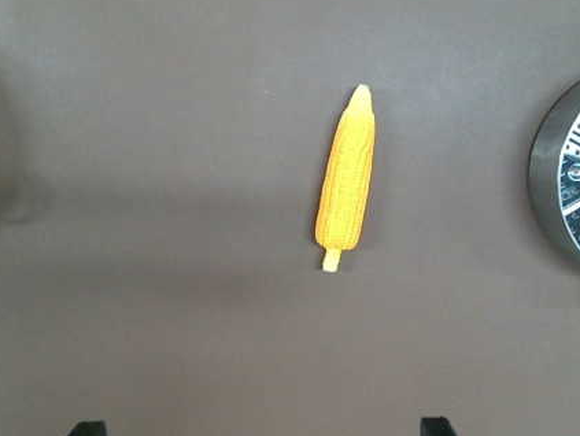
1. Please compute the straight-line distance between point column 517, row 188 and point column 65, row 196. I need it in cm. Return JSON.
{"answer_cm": 52.5}
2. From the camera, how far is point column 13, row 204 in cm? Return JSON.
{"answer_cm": 63.6}
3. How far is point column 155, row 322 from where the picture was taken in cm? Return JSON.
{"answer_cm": 64.9}
